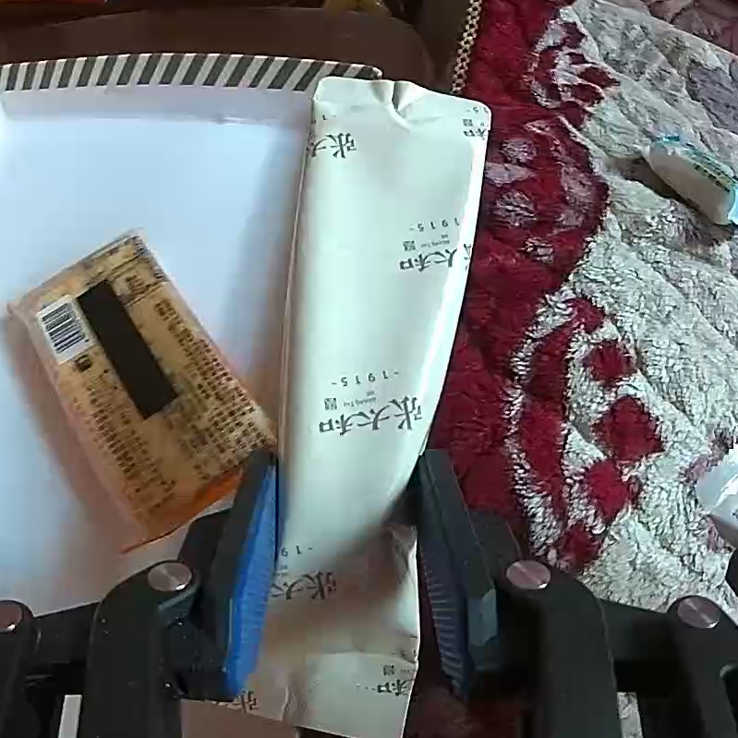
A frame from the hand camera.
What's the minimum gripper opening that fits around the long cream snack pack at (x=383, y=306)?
Approx. 32 mm.

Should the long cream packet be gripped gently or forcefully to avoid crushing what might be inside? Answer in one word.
Gently

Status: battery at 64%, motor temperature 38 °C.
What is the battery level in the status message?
The battery level is 64%.

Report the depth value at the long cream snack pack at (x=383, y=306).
Approx. 122 mm.

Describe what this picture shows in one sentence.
A gripper with two jaws is around a long cream packet with dark printed characters, beside a white tray holding a small tan and orange package, with a red and pale patterned fuzzy cloth to the right.

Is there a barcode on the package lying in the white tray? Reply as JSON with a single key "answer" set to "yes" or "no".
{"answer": "yes"}

